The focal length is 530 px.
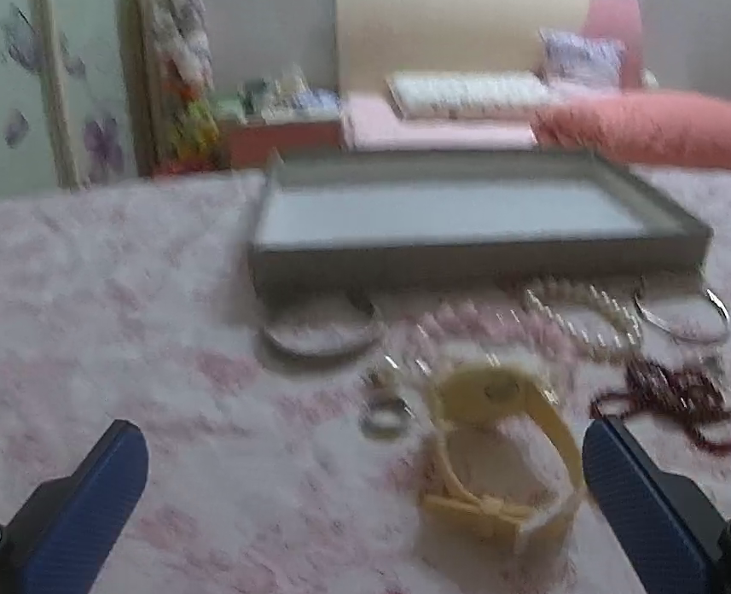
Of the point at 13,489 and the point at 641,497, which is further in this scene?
the point at 13,489

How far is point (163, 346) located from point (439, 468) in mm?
169

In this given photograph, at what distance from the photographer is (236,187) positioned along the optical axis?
1.627 feet

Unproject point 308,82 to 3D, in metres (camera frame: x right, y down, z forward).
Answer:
(-0.254, -0.945, 2.174)

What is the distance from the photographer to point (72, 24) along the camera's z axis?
134.5 cm

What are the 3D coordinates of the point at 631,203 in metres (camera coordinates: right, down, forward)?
(0.241, -0.083, 0.427)

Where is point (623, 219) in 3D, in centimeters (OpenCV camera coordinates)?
(22.7, -6.6, 41.8)

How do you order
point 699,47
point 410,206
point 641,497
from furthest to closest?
point 699,47, point 410,206, point 641,497

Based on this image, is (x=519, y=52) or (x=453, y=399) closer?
(x=453, y=399)

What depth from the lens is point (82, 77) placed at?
147.2 centimetres

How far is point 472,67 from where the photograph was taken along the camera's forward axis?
83.69 inches

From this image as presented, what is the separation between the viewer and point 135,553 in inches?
6.50

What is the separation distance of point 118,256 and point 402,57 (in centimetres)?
201.8

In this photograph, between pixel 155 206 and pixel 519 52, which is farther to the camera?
pixel 519 52

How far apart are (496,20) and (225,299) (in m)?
2.20

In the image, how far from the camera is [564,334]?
0.27 metres

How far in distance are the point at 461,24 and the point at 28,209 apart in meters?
2.05

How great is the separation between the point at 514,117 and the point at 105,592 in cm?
195.4

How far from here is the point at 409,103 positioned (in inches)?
72.33

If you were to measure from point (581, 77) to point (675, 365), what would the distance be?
86.84 inches

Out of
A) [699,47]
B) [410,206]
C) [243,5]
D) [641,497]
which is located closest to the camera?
[641,497]

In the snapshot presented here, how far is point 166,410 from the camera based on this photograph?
232mm

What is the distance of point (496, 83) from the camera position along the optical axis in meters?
2.08
